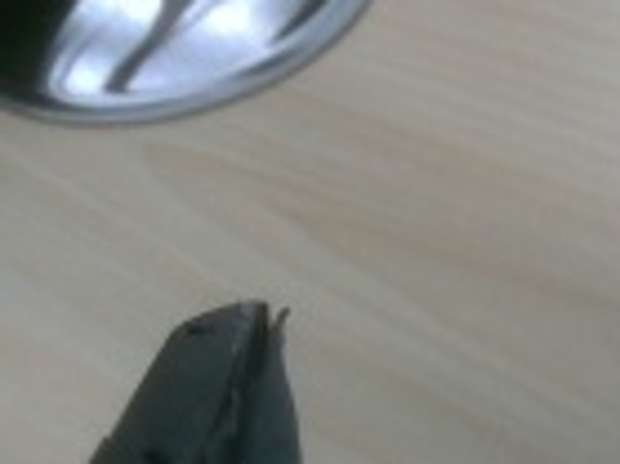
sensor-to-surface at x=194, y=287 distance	0.24 metres.
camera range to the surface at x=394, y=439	0.20 metres.
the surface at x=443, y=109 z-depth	0.26 metres.
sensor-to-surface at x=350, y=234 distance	0.24 metres.
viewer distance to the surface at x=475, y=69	0.27 metres.
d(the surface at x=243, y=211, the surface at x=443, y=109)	0.06 metres.
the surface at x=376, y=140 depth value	0.26 metres.
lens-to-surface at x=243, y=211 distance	0.25 metres.
